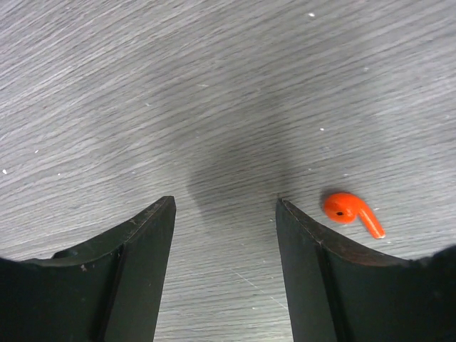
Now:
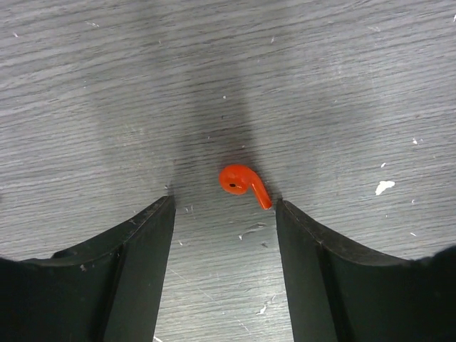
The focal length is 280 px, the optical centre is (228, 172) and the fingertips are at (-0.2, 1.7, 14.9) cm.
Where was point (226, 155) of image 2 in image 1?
[328, 184]
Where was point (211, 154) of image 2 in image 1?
[314, 185]
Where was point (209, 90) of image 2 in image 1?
[307, 125]
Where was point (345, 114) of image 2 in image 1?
out of view
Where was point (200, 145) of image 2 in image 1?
[302, 177]
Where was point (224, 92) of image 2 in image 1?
[321, 124]
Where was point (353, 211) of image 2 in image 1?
out of view
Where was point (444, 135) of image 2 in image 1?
out of view
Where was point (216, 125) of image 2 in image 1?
[316, 157]
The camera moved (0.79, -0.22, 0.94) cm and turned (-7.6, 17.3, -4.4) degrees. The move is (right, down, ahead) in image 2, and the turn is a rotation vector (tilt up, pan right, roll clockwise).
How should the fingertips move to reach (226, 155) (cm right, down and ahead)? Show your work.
In image 1: (328, 184)
Lens distortion: small
Without the rotation = (328, 184) rotated by (7.6, -17.3, 4.4) degrees = (240, 151)
Parallax in x = 240 - 226 = 14 px
Pixels from centre = 240 - 228 = 12 px
Depth = (focal length * move right - pixels from centre * move ahead) / parallax = (280 * 0.79 - 12 * 0.94) / 14 = (221.2 - 11.28) / 14 = 209.92 / 14 = 15.0 cm
Right of the camera = (x - centre x) * depth / focal length = (226 - 228) * 15.0 / 280 = -0.1 cm
Down from the camera = (y - centre y) * depth / focal length = (155 - 172) * 15.0 / 280 = -0.9 cm
Offset = (right, down, depth) - fingertips = (-0.1, -0.9, 15.0) - (-0.2, 1.7, 14.9) = (0.1, -2.6, 0.1) cm
If I closed now, would that point be between the fingertips? no
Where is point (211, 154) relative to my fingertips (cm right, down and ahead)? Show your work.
In image 1: (314, 185)
Lens distortion: small
Without the rotation = (314, 185) rotated by (7.6, -17.3, 4.4) degrees = (227, 151)
Parallax in x = 227 - 211 = 16 px
Pixels from centre = 227 - 228 = -1 px
Depth = (focal length * move right - pixels from centre * move ahead) / parallax = (280 * 0.79 - (-1) * 0.94) / 16 = (221.2 - (-0.94)) / 16 = 222.14 / 16 = 13.9 cm
Right of the camera = (x - centre x) * depth / focal length = (211 - 228) * 13.9 / 280 = -0.8 cm
Down from the camera = (y - centre y) * depth / focal length = (154 - 172) * 13.9 / 280 = -0.9 cm
Offset = (right, down, depth) - fingertips = (-0.8, -0.9, 13.9) - (-0.2, 1.7, 14.9) = (-0.6, -2.6, -1.0) cm
If I closed now, would that point be between the fingertips? no
